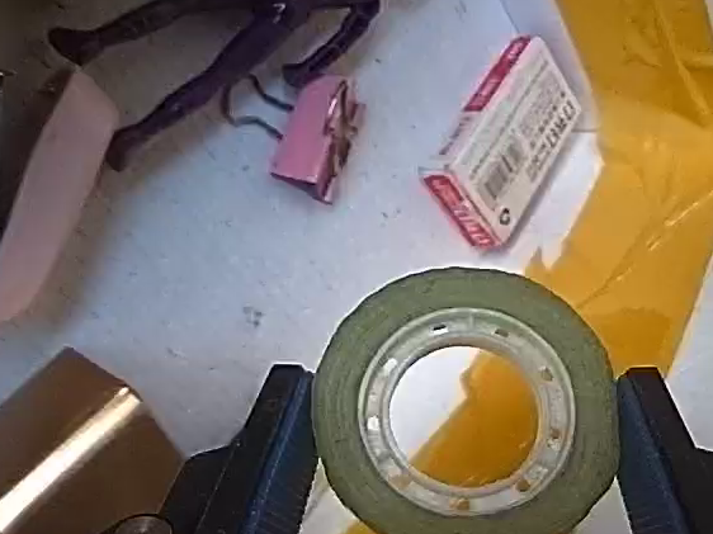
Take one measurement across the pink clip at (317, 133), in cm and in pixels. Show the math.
Physical span ≈ 3.5 cm
Edges: (298, 189), (340, 72)
Apparent span = √((340 - 298)² + (189 - 72)²) = 124 px
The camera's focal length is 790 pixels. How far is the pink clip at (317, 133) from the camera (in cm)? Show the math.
Distance from the camera = focal length · physical span / apparent span = 790 · 3.5 / 124 = 22.3 cm
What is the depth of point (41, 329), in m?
0.168
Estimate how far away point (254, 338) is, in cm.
21.4
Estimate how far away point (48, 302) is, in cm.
16.9
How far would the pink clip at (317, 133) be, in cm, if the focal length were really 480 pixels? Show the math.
Distance from the camera = focal length · physical span / apparent span = 480 · 3.5 / 124 = 13.5 cm
